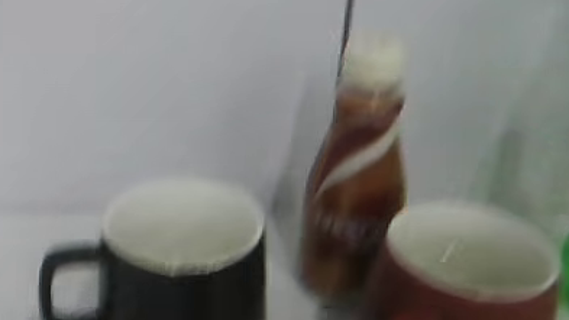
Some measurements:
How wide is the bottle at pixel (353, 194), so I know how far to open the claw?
1.9 inches

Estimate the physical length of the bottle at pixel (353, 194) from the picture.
6.2 inches

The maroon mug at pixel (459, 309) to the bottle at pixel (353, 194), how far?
3.9 inches

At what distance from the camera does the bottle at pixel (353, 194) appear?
15.7 inches

